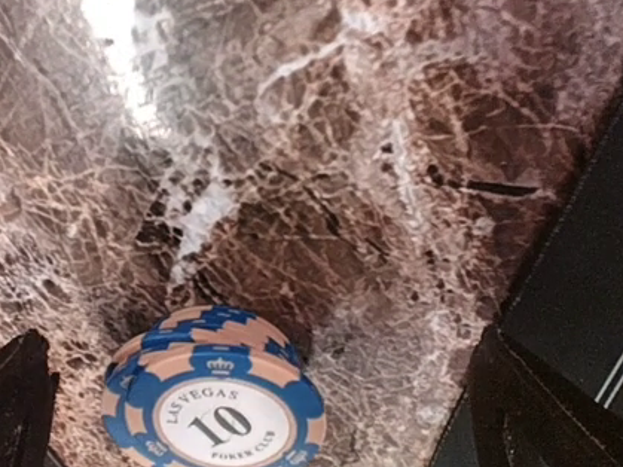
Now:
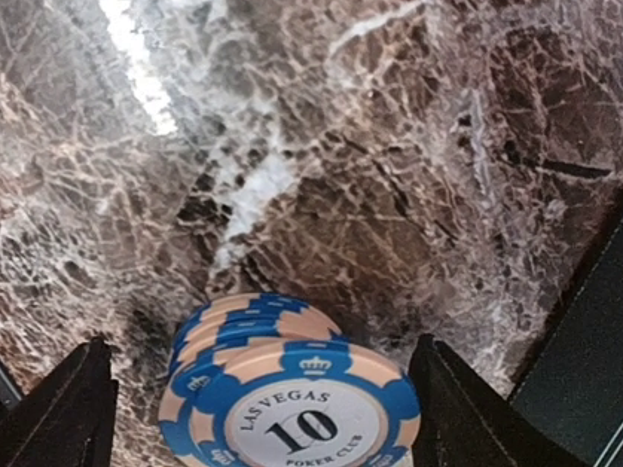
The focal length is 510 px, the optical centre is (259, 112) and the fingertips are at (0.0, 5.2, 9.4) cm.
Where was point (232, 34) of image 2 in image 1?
[173, 80]
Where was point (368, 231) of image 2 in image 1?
[304, 249]
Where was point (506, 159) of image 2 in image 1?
[430, 182]
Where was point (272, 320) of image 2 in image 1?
[214, 328]
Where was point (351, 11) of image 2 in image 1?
[276, 55]
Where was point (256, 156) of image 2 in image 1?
[200, 185]
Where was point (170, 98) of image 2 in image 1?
[123, 136]
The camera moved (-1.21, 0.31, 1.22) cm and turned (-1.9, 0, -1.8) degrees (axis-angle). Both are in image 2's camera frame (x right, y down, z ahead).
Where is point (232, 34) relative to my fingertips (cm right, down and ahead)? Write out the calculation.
In image 1: (173, 80)
Lens distortion: small
With the camera's turn undone = (173, 80) rotated by (1.9, 0, 1.8) degrees = (174, 60)
Disparity in x = 174 − 232 = -58 px
Pixels from centre = 174 − 259 = -85 px
Depth = (focal length × move right − pixels from centre × move ahead) / disparity = (510 × (-1.21) − (-85) × 1.22) / (-58) = (-617.1 − (-103.7)) / (-58) = -513.4 / (-58) = 8.9 cm
Right of the camera = (x − centre x) × depth / focal length = (232 − 259) × 8.9 / 510 = -0.5 cm
Down from the camera = (y − centre y) × depth / focal length = (34 − 112) × 8.9 / 510 = -1.4 cm
From the fingertips = (right, down, depth) − fingertips = (-0.5, -1.4, 8.9) − (0.0, 5.2, 9.4) = (-0.5, -6.6, -0.5) cm
Between the fingers? no
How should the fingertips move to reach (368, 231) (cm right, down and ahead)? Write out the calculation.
In image 1: (304, 249)
Lens distortion: small
With the camera's turn undone = (304, 249) rotated by (1.9, 0, 1.8) degrees = (300, 232)
Disparity in x = 300 − 368 = -68 px
Pixels from centre = 300 − 259 = 41 px
Depth = (focal length × move right − pixels from centre × move ahead) / disparity = (510 × (-1.21) − 41 × 1.22) / (-68) = (-617.1 − 50.02) / (-68) = -667.12 / (-68) = 9.8 cm
Right of the camera ≈ 2.2 cm
Down from the camera ≈ 2.4 cm
From the fingertips = (right, down, depth) − fingertips = (2.2, 2.4, 9.8) − (0.0, 5.2, 9.4) = (2.2, -2.8, 0.4) cm
Between the fingers? no
